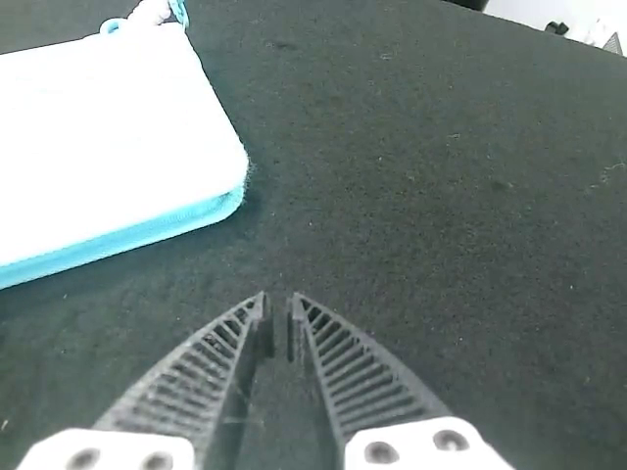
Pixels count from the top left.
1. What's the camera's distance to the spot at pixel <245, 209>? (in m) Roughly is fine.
Around 0.23 m.
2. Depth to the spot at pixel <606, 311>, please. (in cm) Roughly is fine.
22 cm from the camera.
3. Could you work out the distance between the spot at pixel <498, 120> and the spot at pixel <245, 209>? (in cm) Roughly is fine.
About 18 cm, straight-line.
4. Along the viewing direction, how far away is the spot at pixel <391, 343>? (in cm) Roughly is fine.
Around 20 cm.
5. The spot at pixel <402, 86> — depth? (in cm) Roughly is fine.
29 cm, roughly.
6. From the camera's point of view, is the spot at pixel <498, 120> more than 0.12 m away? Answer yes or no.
yes
